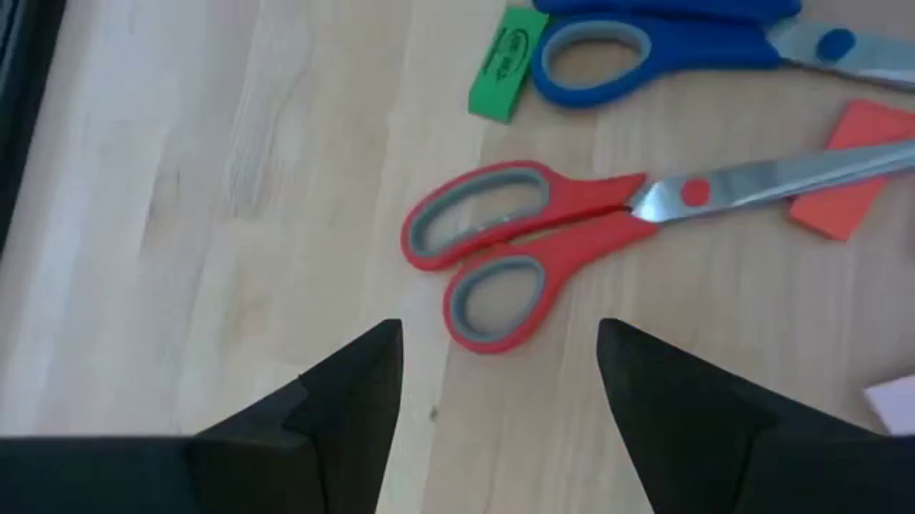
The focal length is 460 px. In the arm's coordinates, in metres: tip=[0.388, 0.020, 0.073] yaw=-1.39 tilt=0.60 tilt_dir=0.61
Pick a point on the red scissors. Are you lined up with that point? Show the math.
Red scissors: at (601, 229)
Going straight down, the gripper lands at: (541, 345)
Offset right in the picture ~ 0.026 m
Offset up in the picture ~ 0.042 m
Picture right, in the arm's axes = (cos(yaw), sin(yaw)) = (cos(-1.39), sin(-1.39)) = (0.180, -0.984)
Picture up, in the arm's axes = (-sin(yaw), cos(yaw)) = (0.984, 0.180)
Move = offset right * picture right + offset up * picture up = 0.026 * (0.180, -0.984) + 0.042 * (0.984, 0.180) = (0.046, -0.018) m
Target = tip + move = (0.388, 0.020) + (0.046, -0.018) = (0.434, 0.002) m
Length of the move = sqrt(0.046**2 + (-0.018)**2) = 0.049 m
Lined up (within 0.02 m)? 0.049 >= 0.02, so no
